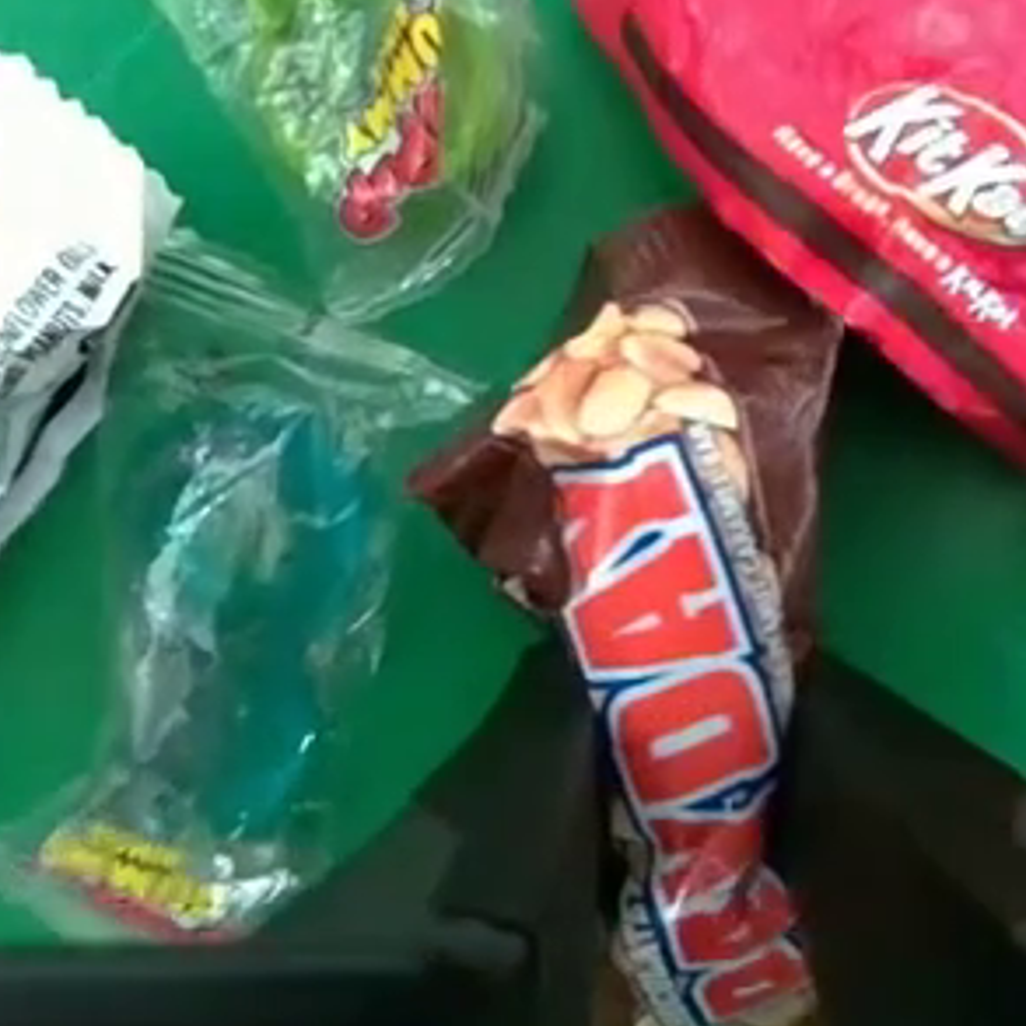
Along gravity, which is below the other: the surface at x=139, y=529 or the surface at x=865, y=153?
surface at x=139, y=529
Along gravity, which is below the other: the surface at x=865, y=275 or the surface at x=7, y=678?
surface at x=7, y=678
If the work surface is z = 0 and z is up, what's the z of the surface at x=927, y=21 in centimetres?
2.1
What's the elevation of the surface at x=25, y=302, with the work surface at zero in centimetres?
2.2
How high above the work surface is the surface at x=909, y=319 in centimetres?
2.1
